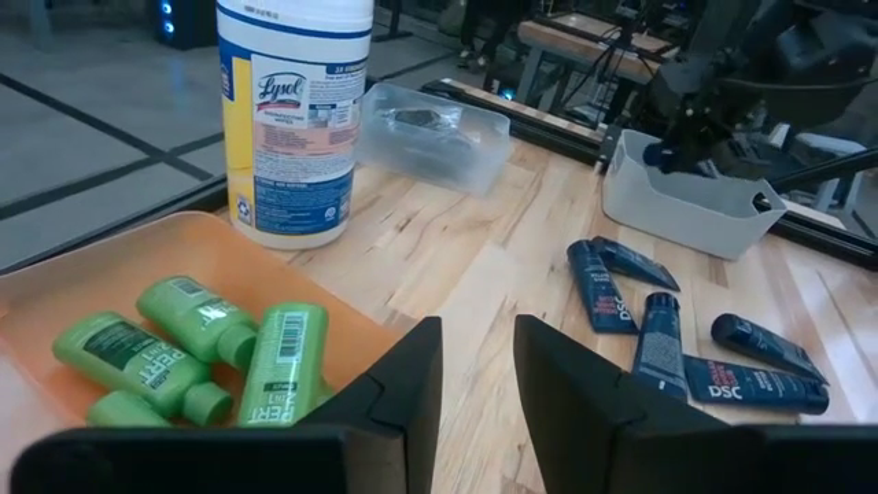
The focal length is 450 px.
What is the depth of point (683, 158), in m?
0.50
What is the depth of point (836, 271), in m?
0.60
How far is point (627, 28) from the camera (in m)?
1.67
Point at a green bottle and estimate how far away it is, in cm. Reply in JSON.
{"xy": [211, 328], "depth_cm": 25.9}
